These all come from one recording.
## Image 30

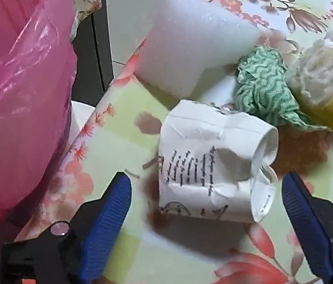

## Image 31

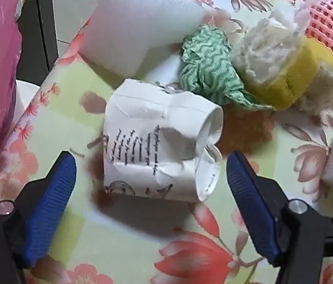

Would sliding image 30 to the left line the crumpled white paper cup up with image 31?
yes
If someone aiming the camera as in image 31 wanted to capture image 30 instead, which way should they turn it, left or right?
left
